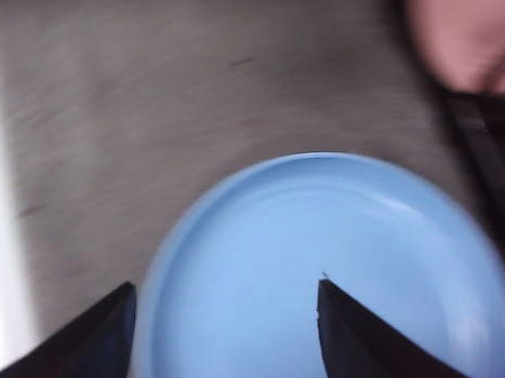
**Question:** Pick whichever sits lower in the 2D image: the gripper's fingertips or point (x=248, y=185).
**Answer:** the gripper's fingertips

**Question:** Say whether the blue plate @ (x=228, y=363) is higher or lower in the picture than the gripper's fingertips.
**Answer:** lower

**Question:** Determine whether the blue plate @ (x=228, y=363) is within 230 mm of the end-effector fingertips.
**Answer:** yep

